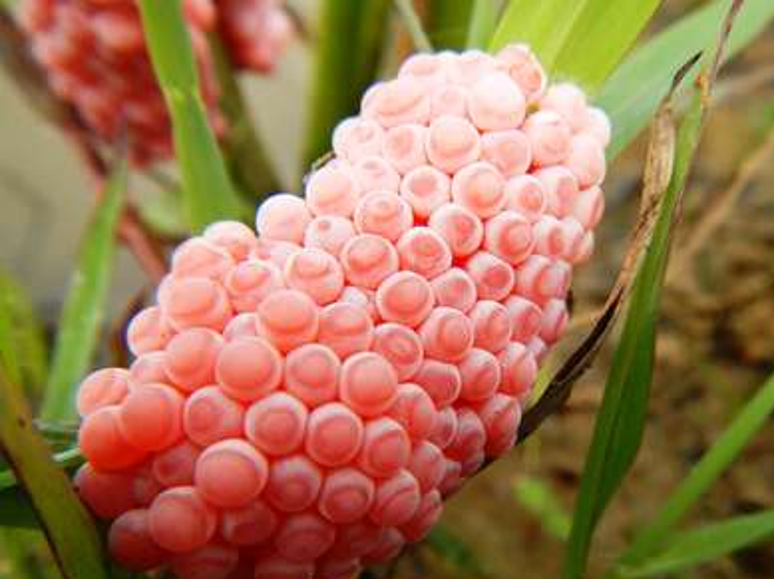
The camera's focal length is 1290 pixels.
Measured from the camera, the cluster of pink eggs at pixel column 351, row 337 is 53 millimeters away.
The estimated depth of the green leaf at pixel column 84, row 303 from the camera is 80 millimeters.
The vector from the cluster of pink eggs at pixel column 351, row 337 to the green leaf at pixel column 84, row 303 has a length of 34 millimeters.
